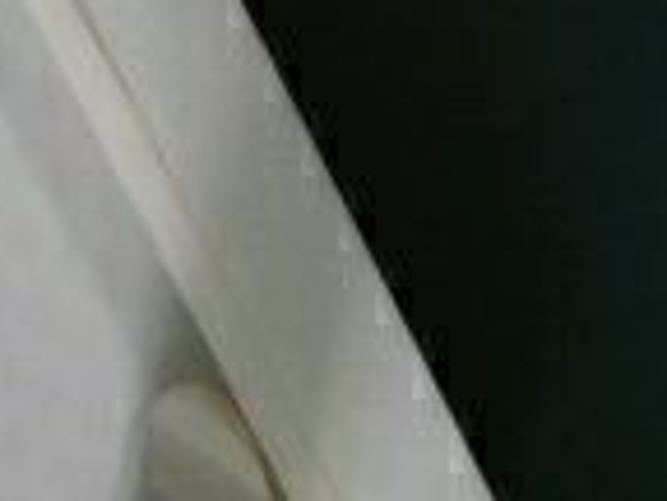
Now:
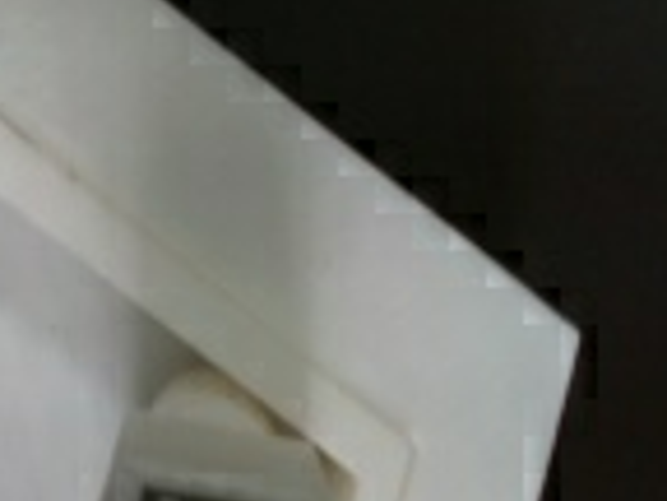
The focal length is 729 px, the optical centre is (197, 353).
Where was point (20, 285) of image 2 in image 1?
[77, 201]
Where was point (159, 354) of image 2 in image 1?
[186, 352]
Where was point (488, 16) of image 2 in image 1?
[532, 276]
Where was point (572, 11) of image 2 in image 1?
[601, 325]
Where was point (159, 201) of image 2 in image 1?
[228, 236]
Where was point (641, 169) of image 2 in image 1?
[625, 500]
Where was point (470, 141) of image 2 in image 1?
[491, 369]
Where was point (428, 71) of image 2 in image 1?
[471, 284]
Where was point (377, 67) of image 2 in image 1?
[430, 247]
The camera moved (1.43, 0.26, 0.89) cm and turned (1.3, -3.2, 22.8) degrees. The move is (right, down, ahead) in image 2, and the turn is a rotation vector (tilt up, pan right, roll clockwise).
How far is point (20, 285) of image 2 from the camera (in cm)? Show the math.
Match in image 1: (77, 201)
Lens distortion: small, but non-square pixels can throw off triangulation
Depth ≈ 14.6 cm
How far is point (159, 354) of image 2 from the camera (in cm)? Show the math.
Match in image 1: (186, 352)
Lens distortion: small
With the camera's turn undone = (186, 352) rotated by (-1.3, 3.2, -22.8) degrees = (229, 364)
Parallax in x = 229 - 159 = 70 px
Pixels from centre = 229 - 197 = 32 px
Depth = (focal length * move right - pixels from centre * move ahead) / parallax = (729 * 1.43 - 32 * 0.89) / 70 = (1042.47 - 28.48) / 70 = 1013.99 / 70 = 14.5 cm
